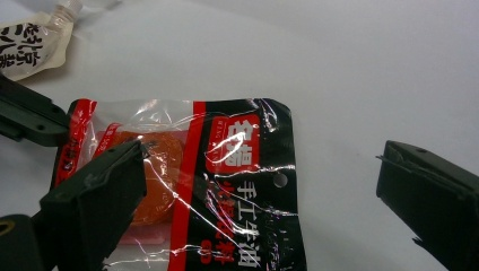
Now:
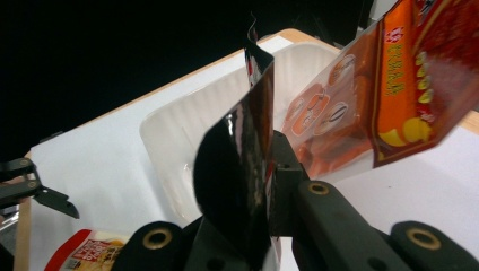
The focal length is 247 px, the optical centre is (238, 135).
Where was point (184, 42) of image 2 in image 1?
out of view
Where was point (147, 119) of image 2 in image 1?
out of view
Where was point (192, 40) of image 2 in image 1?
out of view
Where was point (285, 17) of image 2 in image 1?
out of view
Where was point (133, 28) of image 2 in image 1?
out of view
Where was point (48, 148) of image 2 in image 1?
out of view
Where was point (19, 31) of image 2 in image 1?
out of view
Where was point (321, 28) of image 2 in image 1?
out of view
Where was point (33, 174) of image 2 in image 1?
out of view
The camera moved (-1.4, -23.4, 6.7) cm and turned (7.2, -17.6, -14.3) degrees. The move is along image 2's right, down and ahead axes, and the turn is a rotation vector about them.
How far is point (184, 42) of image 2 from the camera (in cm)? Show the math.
In image 1: out of view, so can't triangulate
Depth ≈ 112.1 cm
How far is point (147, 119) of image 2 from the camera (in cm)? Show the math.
In image 1: out of view, so can't triangulate
Depth ≈ 25.8 cm
